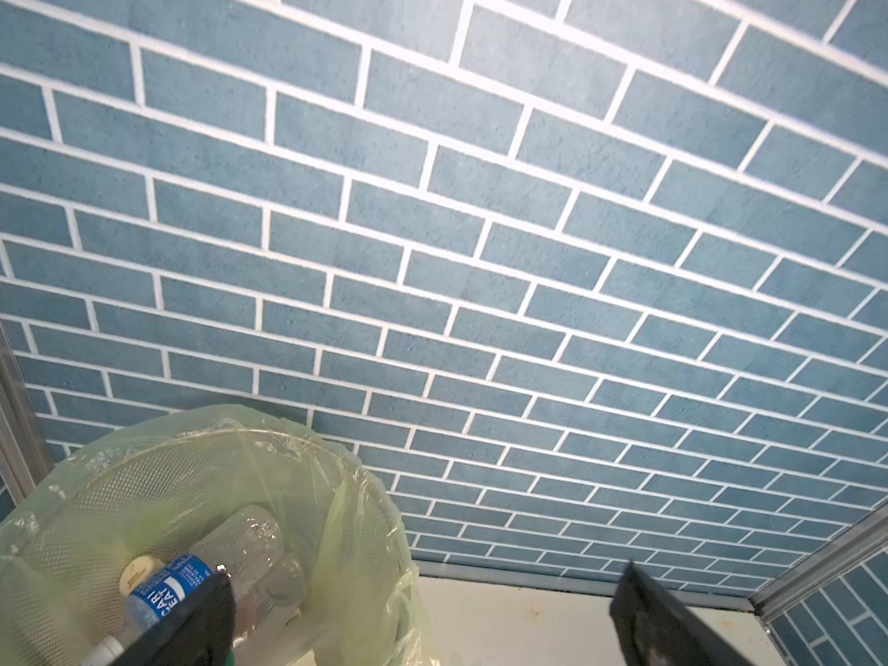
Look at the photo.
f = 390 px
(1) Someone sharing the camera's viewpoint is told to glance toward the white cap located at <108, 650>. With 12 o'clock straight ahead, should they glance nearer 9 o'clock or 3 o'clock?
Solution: 9 o'clock
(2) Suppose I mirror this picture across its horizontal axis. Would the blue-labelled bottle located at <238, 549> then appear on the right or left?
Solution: left
